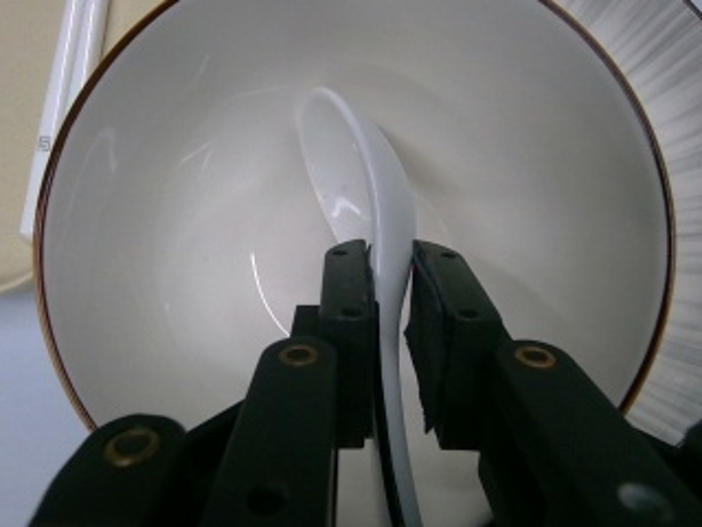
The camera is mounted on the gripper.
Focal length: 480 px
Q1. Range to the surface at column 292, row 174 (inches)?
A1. 7.6 in.

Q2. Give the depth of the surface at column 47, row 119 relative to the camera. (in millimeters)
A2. 190 mm.

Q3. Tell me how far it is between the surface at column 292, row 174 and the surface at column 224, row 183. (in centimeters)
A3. 2.7 cm.

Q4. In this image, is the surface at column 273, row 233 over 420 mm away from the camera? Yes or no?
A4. No.

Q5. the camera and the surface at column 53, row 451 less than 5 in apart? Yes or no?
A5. No.

